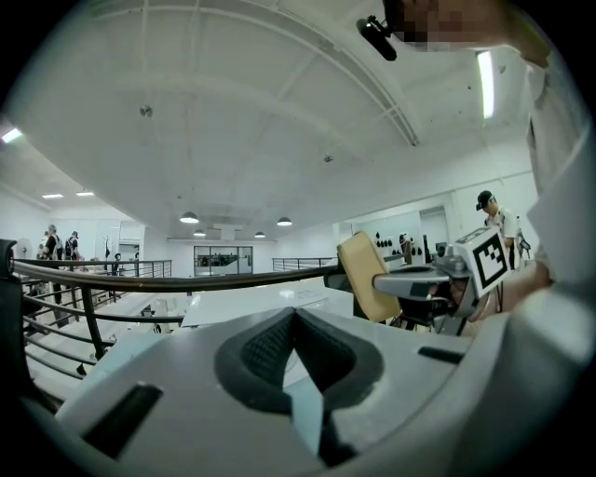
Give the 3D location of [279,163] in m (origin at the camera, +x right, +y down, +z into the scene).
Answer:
(-0.496, -2.019, 3.510)

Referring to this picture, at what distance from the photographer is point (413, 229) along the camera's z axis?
4117 millimetres

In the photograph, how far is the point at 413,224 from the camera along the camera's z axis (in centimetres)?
410.2

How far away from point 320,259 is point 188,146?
5412 mm

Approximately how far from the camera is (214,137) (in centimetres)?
235.8

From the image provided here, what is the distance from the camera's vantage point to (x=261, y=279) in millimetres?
870

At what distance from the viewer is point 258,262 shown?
6.703m

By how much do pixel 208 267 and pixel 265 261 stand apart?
2.871m

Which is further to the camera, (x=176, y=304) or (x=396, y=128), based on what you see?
(x=176, y=304)

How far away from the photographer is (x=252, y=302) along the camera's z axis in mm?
362

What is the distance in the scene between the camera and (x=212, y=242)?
6.257 m

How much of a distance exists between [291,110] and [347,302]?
9.815 ft

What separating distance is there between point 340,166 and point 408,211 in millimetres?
3040

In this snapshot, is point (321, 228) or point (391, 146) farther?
point (321, 228)

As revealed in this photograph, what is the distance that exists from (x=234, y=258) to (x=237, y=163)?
4.577m

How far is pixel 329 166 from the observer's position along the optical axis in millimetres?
3736

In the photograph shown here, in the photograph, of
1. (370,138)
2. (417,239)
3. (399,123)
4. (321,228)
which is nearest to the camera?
(399,123)

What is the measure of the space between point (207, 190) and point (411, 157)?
20.021 feet

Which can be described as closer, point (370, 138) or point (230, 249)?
point (370, 138)

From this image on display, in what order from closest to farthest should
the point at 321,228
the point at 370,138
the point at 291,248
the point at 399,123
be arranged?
the point at 399,123, the point at 370,138, the point at 321,228, the point at 291,248

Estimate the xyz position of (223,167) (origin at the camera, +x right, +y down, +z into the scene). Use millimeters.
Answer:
(-2018, -1934, 3326)

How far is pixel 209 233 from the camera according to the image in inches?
249.30

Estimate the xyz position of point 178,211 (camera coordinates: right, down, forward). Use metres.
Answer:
(-4.988, -1.136, 4.758)
